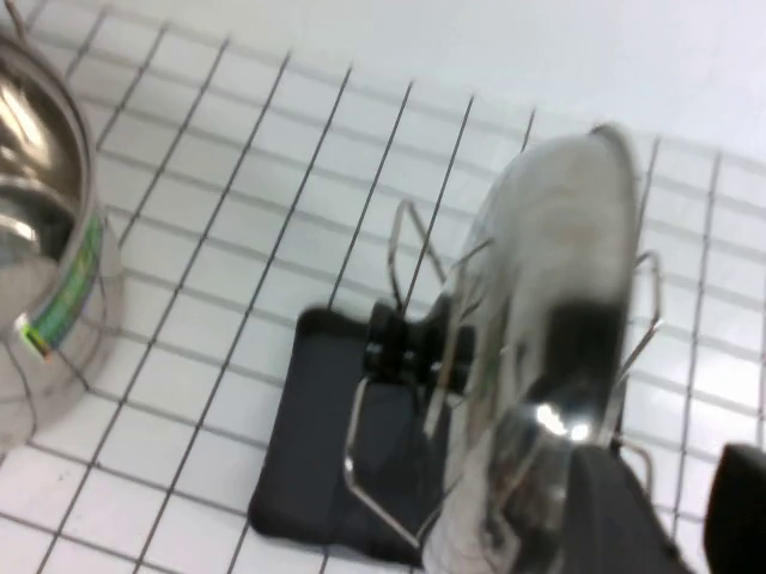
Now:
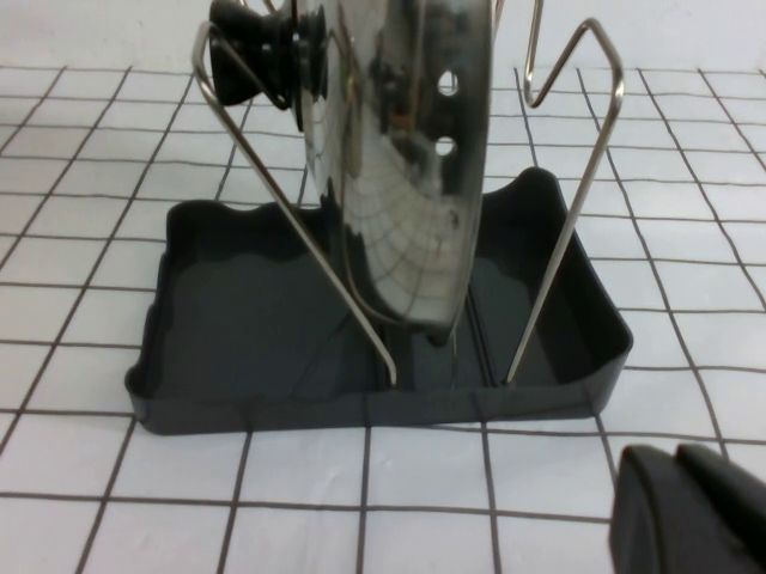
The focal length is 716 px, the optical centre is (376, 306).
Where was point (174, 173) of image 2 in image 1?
[309, 233]
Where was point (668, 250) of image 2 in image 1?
[715, 444]
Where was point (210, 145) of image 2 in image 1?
[344, 197]
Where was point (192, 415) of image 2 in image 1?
[291, 545]
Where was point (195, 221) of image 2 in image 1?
[320, 320]
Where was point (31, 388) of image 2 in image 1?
[179, 469]
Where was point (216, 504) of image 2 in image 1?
out of view
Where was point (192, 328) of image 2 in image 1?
[301, 435]
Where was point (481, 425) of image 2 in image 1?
out of view
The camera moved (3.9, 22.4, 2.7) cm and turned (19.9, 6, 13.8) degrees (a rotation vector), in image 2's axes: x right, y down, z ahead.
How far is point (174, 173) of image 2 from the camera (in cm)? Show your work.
In image 1: (309, 233)
Lens distortion: small
With the camera's turn undone = (309, 233) rotated by (-19.9, -6, -13.8) degrees = (244, 513)
Parallax in y = 513 − 173 = 340 px
Pixels from centre = 513 − 306 = 207 px
Depth = (focal length × move down − pixels from centre × move ahead) ÷ parallax = (716 × 22.4 − 207 × 2.7) ÷ 340 = (16038.4 − 558.9) ÷ 340 = 15479.5 ÷ 340 = 45.5 cm
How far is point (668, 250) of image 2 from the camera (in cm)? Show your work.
In image 1: (715, 444)
Lens distortion: small
With the camera's turn undone = (715, 444) rotated by (-19.9, -6, -13.8) degrees = (715, 628)
Parallax in y = 628 − 250 = 378 px
Pixels from centre = 628 − 306 = 322 px
Depth = (focal length × move down − pixels from centre × move ahead) ÷ parallax = (716 × 22.4 − 322 × 2.7) ÷ 378 = (16038.4 − 869.4) ÷ 378 = 15169 ÷ 378 = 40.1 cm
